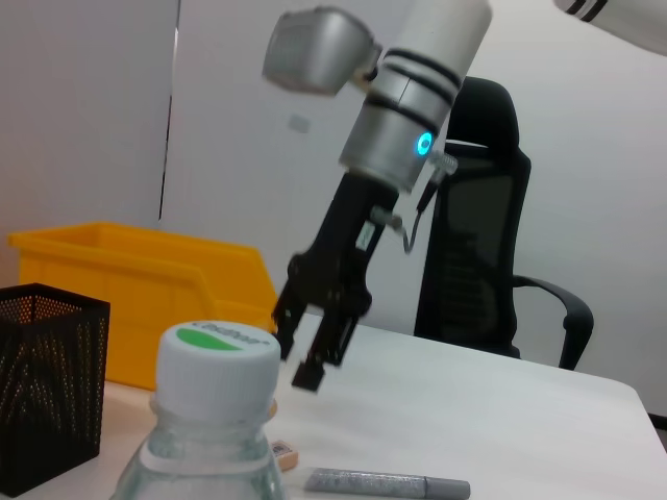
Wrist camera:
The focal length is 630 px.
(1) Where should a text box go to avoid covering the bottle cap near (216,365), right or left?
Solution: Right.
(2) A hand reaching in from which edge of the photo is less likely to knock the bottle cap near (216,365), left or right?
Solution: Right.
